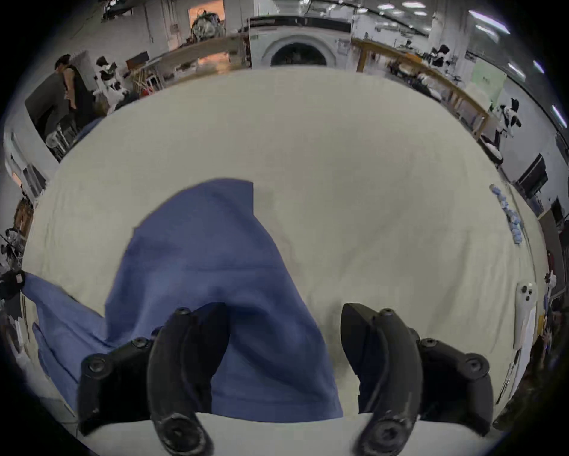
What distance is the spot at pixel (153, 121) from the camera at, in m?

Around 0.257 m.

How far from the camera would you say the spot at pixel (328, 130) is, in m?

It's roughly 0.207 m from the lens.

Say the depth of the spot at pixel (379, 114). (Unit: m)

0.246 m from the camera.

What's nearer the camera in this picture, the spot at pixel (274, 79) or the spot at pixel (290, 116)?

The spot at pixel (290, 116) is nearer the lens.

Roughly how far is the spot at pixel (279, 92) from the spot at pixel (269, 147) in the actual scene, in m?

Looks like 0.197 m.

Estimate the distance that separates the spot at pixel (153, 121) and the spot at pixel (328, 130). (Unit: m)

Roughly 0.375 m.

